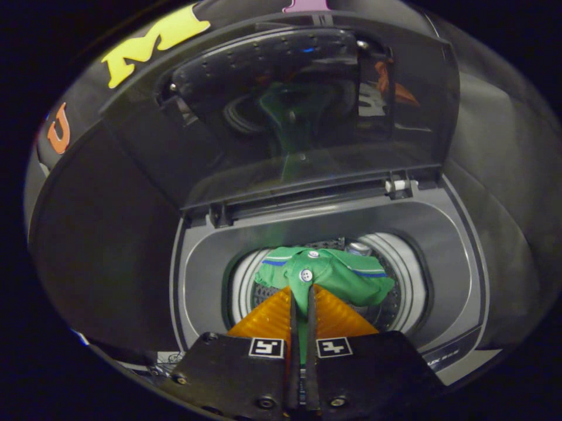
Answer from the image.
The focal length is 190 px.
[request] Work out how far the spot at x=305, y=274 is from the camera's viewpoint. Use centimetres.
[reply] 13.0
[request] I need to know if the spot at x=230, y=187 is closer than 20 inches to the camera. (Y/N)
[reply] Y
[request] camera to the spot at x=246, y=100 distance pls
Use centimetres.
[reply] 12.7
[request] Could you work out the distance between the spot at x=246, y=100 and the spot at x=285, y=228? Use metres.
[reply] 0.168
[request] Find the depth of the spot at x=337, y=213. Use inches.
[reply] 7.9
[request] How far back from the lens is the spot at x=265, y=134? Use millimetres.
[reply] 157
